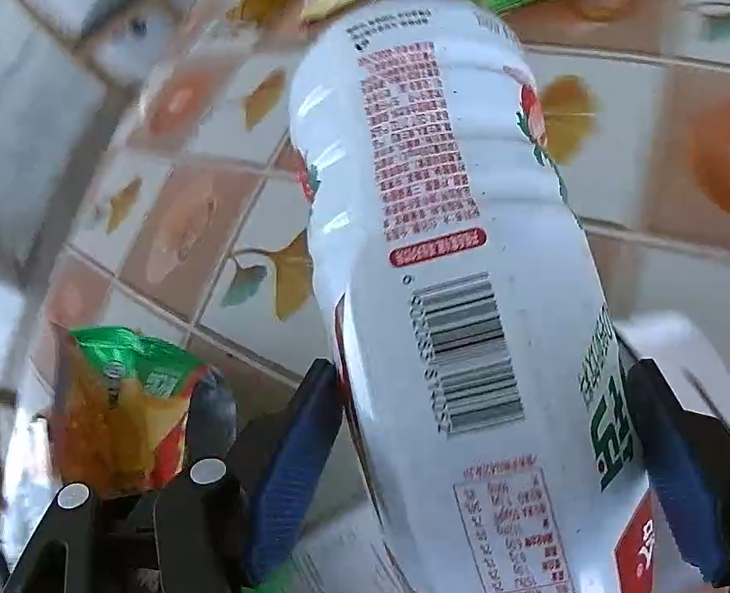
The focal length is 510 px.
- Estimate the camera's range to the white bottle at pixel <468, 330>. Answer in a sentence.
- In camera coordinates, the white bottle at pixel <468, 330> has a depth of 9.1 centimetres.
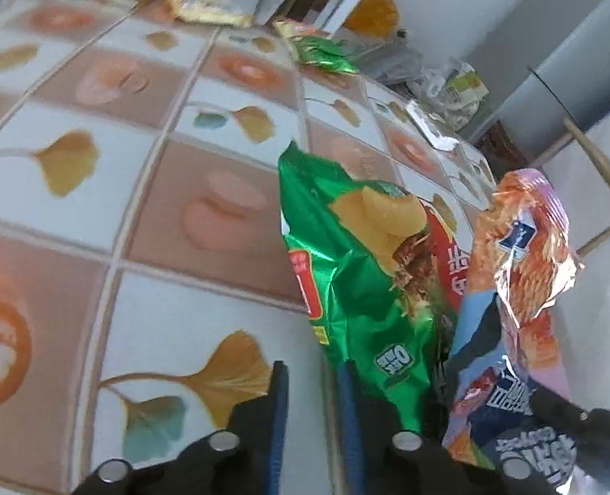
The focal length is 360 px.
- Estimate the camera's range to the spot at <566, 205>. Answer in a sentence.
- In camera coordinates, the spot at <566, 205> has a depth of 137.0 centimetres.
